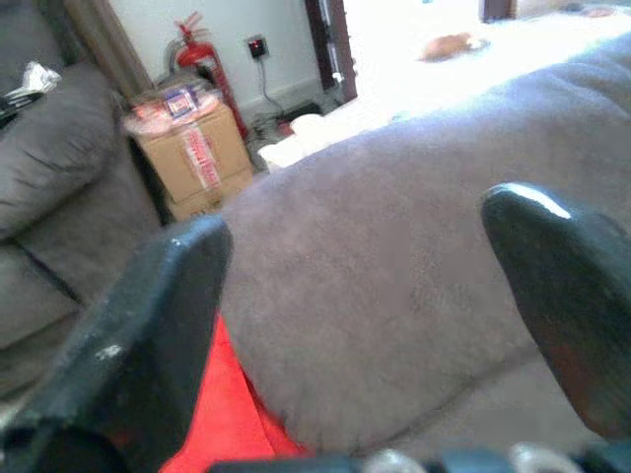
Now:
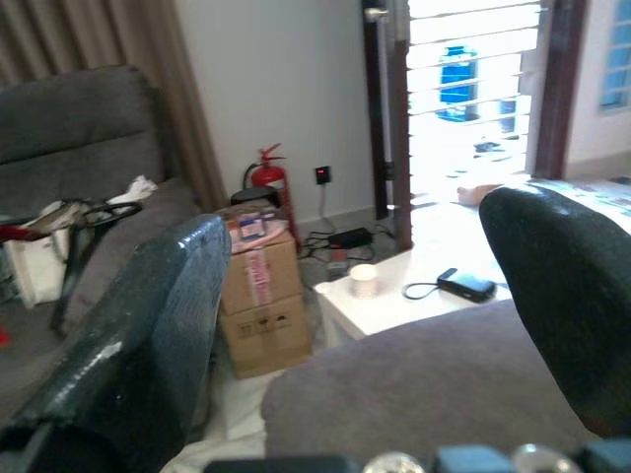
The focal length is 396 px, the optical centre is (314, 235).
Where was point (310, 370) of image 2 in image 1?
[245, 195]
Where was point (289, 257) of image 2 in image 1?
[229, 130]
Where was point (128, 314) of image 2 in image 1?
on the gripper
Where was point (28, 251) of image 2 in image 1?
out of view
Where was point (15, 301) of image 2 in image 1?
out of view
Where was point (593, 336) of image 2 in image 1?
on the gripper
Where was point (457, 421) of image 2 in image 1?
[406, 205]
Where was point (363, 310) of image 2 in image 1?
hidden
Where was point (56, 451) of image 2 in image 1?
on the gripper
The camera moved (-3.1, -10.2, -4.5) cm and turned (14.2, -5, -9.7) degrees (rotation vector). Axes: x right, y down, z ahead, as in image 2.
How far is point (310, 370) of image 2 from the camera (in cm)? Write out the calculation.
In image 1: (245, 195)
Lens distortion: small
With the camera's turn undone = (245, 195) rotated by (-14.2, 5, 9.7) degrees = (279, 285)
Shift in y = 285 - 370 = -85 px
Pixels from centre = 285 - 235 = 50 px
Depth = (focal length * move down - pixels from centre * move ahead) / shift = (396 * (-10.2) - 50 * (-4.5)) / (-85) = (-4039.2 - (-225)) / (-85) = -3814.2 / (-85) = 44.9 cm
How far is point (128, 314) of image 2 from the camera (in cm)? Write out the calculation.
In image 1: it moves with the camera, so can't triangulate
Depth by eye ~ 5.9 cm
